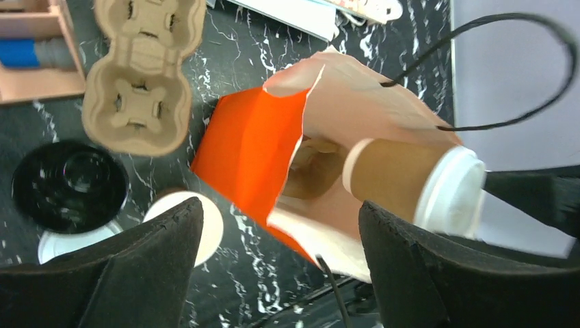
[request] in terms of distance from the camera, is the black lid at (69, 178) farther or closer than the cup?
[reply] farther
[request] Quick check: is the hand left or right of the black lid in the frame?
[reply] right
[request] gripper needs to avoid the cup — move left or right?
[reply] left
